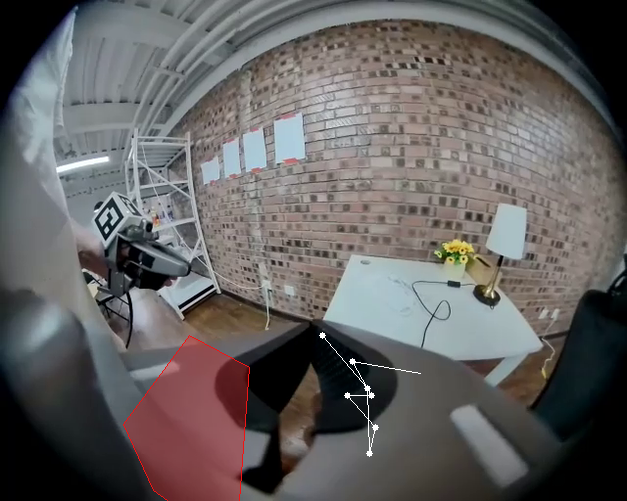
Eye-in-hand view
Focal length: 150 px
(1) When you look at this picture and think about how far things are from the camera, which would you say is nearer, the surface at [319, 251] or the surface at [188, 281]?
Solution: the surface at [319, 251]
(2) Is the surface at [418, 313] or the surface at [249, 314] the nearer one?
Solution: the surface at [418, 313]
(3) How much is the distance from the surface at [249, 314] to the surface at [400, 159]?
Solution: 1.789 m
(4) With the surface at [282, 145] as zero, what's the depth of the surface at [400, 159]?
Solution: -0.200 m
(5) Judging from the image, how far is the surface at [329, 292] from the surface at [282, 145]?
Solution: 1.068 m
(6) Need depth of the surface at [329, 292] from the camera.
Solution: 1.070 m
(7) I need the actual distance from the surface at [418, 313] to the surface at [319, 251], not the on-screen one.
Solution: 0.685 m
